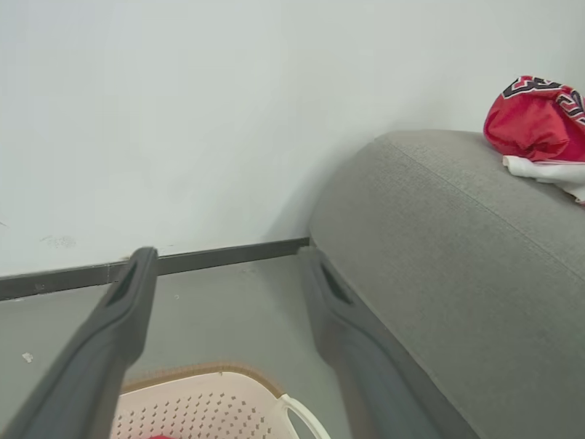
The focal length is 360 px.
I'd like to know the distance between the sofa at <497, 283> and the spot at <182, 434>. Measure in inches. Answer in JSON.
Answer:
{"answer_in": 15.7}
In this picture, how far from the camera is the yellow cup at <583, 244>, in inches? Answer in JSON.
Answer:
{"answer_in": null}
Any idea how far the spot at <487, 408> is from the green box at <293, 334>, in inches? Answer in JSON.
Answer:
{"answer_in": null}
